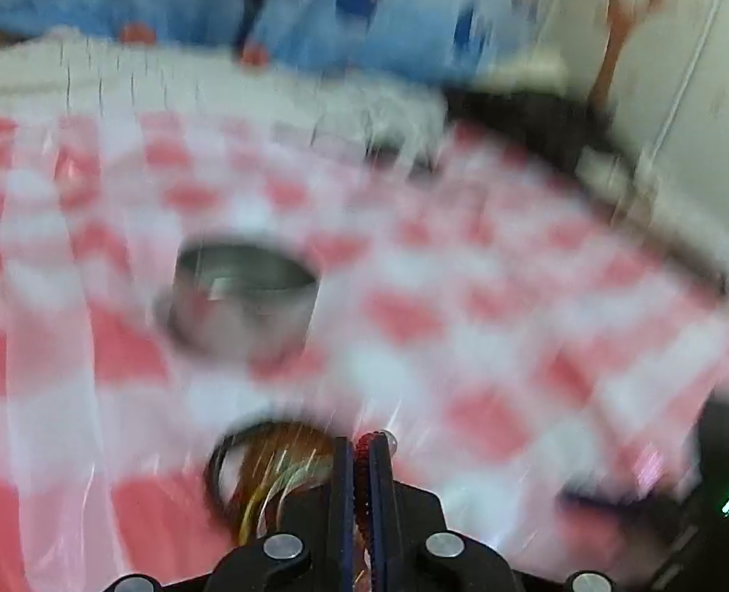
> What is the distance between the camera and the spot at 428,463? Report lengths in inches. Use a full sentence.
The distance from the camera to the spot at 428,463 is 11 in.
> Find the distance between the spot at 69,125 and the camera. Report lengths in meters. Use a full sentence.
The range from the camera to the spot at 69,125 is 0.47 m.
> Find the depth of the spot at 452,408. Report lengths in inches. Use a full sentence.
In camera coordinates, the spot at 452,408 has a depth of 13 in.
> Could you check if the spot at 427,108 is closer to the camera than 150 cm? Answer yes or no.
Yes.
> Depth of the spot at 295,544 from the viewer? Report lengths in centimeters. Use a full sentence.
The camera is separated from the spot at 295,544 by 7 cm.
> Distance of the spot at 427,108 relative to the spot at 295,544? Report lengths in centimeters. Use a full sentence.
The straight-line distance between the spot at 295,544 and the spot at 427,108 is 116 cm.
